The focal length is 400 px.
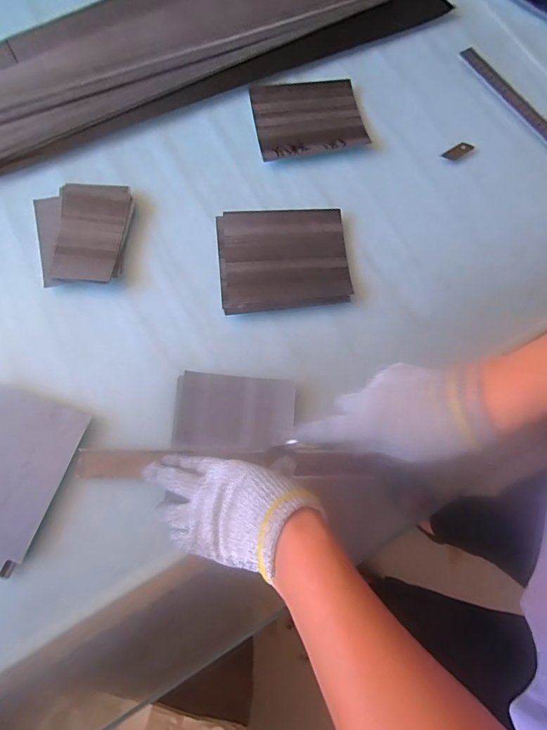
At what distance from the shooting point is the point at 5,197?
50.7 cm

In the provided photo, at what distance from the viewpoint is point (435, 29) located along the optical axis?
0.61 metres

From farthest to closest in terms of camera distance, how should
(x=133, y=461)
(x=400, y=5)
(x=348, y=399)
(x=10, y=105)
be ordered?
(x=400, y=5), (x=10, y=105), (x=133, y=461), (x=348, y=399)

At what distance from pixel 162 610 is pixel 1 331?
0.35m

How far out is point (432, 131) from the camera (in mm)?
552

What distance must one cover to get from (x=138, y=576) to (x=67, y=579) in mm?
66

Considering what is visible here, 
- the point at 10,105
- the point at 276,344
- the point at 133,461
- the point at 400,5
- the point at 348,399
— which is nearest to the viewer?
the point at 348,399

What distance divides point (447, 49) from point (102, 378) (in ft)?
2.21

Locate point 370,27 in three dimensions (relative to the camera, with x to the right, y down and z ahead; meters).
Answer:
(0.142, -0.496, 0.595)

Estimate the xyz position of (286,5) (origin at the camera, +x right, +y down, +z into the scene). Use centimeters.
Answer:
(1.9, -53.7, 60.3)

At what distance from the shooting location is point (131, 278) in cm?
47.1

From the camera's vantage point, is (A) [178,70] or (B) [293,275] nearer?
(B) [293,275]

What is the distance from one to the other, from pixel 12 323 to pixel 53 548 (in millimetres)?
252

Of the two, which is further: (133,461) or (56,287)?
(56,287)

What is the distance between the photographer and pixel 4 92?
20.75 inches

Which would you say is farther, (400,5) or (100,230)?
(400,5)

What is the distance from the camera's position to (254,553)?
12.07 inches

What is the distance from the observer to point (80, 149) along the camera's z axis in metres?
0.53

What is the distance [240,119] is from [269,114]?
1.57 inches

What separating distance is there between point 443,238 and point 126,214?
39.5 centimetres

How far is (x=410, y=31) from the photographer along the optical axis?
1.979 feet

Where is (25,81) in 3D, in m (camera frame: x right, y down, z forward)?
(-0.327, -0.373, 0.533)

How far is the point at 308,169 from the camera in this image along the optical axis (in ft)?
1.72
